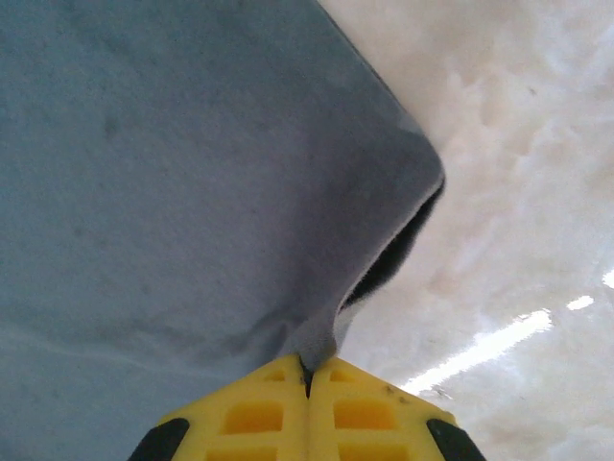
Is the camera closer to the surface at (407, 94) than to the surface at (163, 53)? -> Yep
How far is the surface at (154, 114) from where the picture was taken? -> Roughly 19.2 centimetres from the viewpoint.
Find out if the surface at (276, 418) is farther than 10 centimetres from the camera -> Nope
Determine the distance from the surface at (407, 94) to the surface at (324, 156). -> Approximately 4.3 centimetres.
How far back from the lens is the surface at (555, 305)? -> I'd say 15.4 centimetres.
